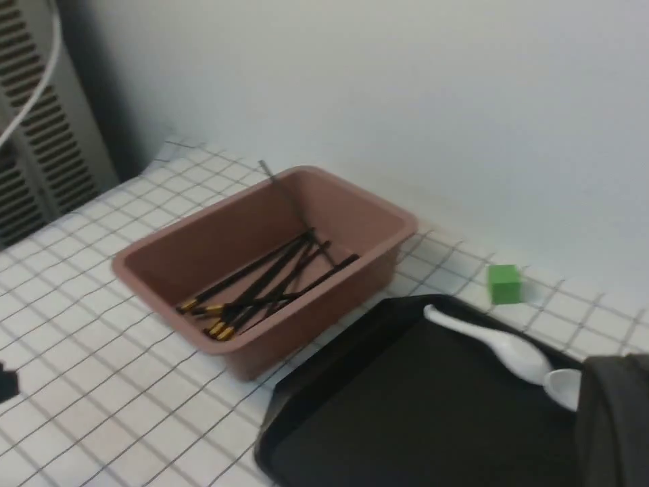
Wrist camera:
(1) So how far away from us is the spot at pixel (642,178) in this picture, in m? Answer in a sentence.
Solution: From the viewpoint of this photo, the spot at pixel (642,178) is 0.613 m away.
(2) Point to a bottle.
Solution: I don't see a bottle.
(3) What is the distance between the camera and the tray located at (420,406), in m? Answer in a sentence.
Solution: Measured from the camera, the tray located at (420,406) is 0.632 m away.
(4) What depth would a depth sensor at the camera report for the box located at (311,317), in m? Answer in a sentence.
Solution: The range from the camera to the box located at (311,317) is 0.668 m.
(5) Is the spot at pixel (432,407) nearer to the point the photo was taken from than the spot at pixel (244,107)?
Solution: Yep
